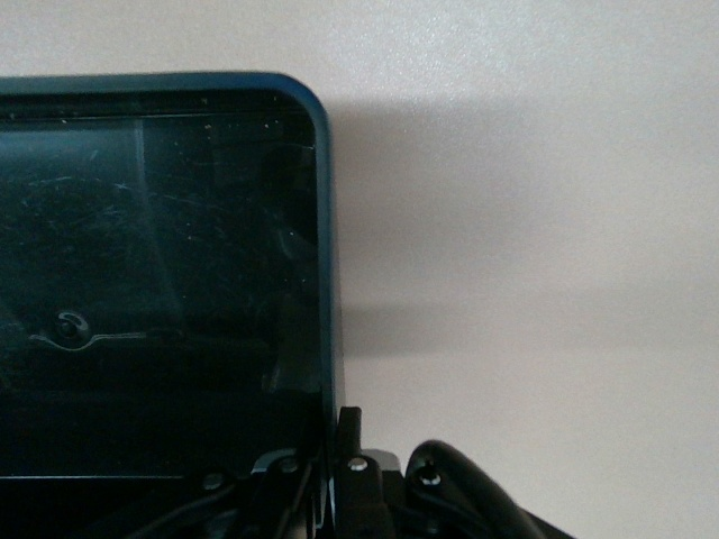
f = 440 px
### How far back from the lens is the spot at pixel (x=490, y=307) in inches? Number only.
9.0

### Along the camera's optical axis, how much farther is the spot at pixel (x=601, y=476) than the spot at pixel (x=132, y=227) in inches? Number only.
2.7

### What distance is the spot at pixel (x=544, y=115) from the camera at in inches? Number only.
7.5

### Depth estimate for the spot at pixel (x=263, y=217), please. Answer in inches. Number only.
7.9

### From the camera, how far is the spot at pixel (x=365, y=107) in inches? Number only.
7.5

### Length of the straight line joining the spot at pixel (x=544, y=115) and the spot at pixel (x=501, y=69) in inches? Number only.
1.1

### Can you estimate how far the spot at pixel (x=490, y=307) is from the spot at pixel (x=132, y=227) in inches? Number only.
7.1

